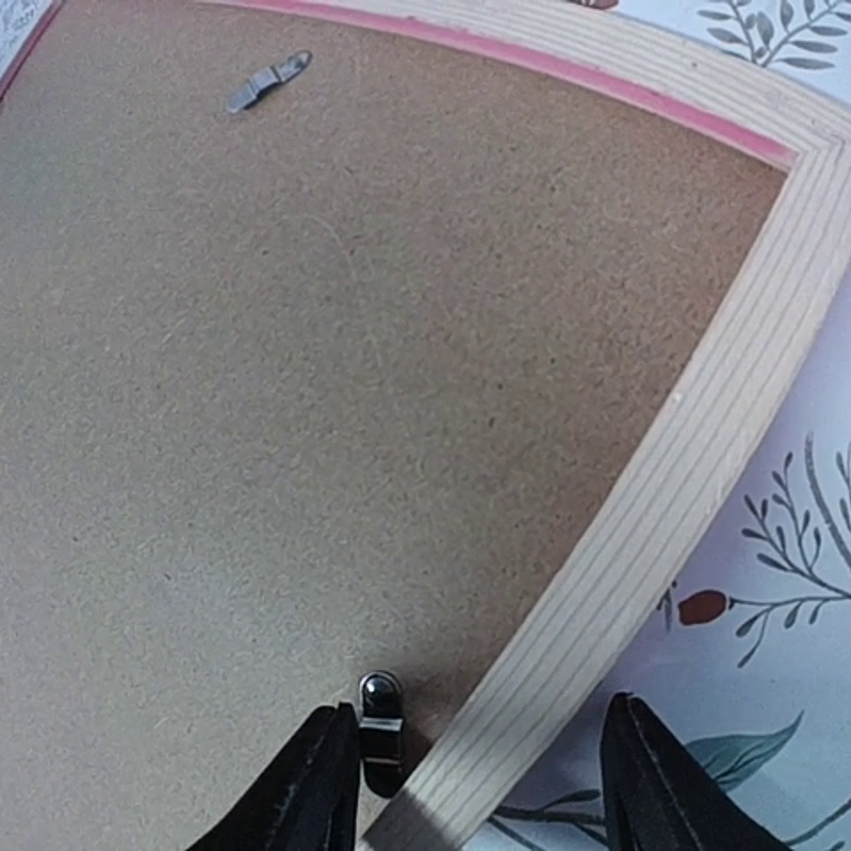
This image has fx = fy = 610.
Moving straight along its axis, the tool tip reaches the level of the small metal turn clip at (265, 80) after 10.2 centimetres.
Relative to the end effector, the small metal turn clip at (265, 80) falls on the left.
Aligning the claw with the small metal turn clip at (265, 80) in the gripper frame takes 5.6 centimetres left and 11.1 centimetres up.
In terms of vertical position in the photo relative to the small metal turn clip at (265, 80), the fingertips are further down.
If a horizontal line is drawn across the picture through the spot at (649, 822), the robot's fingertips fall above it.
